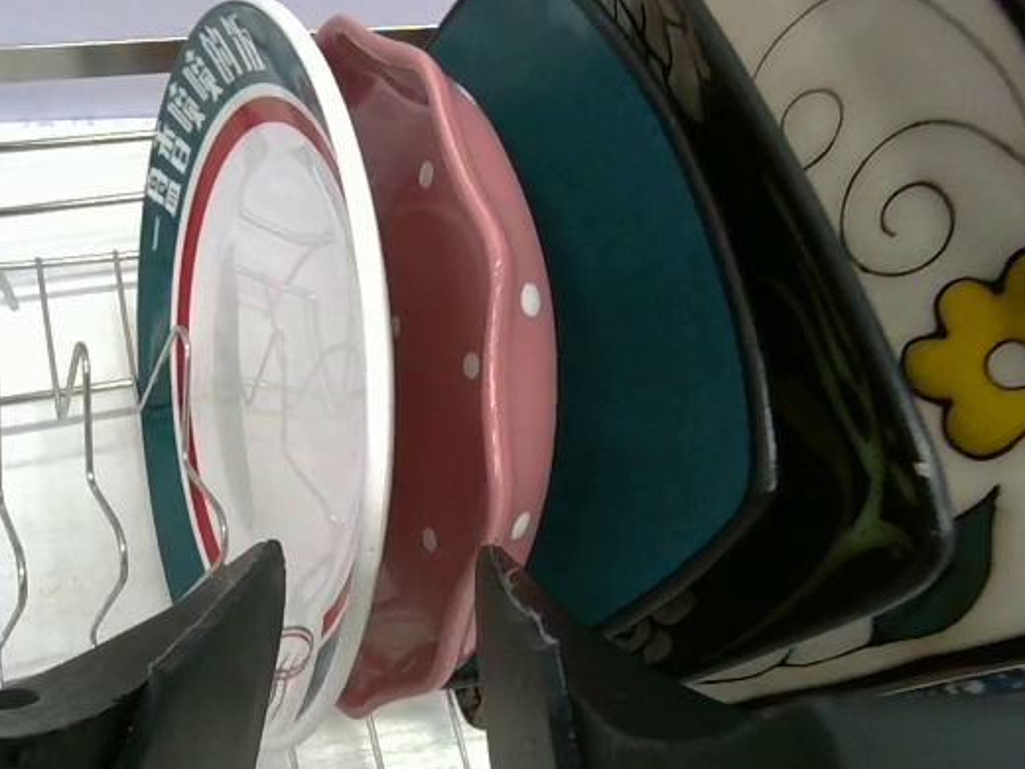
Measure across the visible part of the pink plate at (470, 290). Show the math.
Real size ≈ 13.6 cm
Opposite edges: (432, 63), (452, 672)
Size in the image = √((452 − 432)² + (672 − 63)²) = 609 px
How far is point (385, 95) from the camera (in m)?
0.18
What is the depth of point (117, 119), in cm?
38.4
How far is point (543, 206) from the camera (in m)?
0.20
